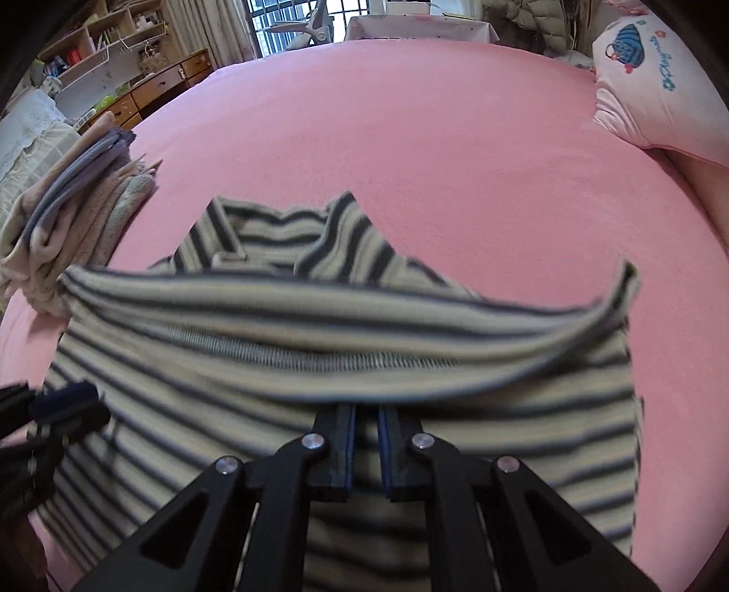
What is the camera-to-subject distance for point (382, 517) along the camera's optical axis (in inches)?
3.32

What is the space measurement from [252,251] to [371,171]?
0.112 m

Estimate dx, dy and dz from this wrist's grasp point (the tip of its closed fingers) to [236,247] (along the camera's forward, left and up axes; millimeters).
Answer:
(23, 79, 76)

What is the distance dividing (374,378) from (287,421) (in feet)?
0.139

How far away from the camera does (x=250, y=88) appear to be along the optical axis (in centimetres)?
40.8

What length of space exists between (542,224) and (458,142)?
0.117 meters

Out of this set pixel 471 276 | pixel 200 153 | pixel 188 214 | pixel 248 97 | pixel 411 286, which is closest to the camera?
pixel 411 286

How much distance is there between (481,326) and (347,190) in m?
0.140

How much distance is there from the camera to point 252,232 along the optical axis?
0.526ft

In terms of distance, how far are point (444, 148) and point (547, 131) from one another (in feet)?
0.598

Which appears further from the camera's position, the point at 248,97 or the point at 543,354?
the point at 248,97

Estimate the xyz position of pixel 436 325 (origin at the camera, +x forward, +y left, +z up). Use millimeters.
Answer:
(106, -28, -4)

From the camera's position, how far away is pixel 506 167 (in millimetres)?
196

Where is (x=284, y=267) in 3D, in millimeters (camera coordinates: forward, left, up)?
(142, 43, 25)

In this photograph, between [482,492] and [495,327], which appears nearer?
[482,492]

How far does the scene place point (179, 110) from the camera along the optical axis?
451 millimetres

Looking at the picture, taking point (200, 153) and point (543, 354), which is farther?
point (200, 153)

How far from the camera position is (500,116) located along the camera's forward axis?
251 millimetres

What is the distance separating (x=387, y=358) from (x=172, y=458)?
0.117 meters

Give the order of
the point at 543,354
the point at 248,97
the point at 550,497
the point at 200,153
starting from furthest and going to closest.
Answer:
the point at 248,97 > the point at 200,153 > the point at 543,354 > the point at 550,497

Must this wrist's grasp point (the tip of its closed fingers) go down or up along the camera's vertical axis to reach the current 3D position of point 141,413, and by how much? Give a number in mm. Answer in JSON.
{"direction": "down", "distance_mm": 20}

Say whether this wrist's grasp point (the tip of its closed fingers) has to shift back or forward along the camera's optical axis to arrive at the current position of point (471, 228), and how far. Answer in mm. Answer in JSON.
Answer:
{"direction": "forward", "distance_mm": 35}

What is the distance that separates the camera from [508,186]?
18.3cm

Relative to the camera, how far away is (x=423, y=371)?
97mm

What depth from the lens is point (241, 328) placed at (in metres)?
0.117

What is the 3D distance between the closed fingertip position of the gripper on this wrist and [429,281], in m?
0.060

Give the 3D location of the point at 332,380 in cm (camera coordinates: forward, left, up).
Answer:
(10.0, 1.2, -2.4)
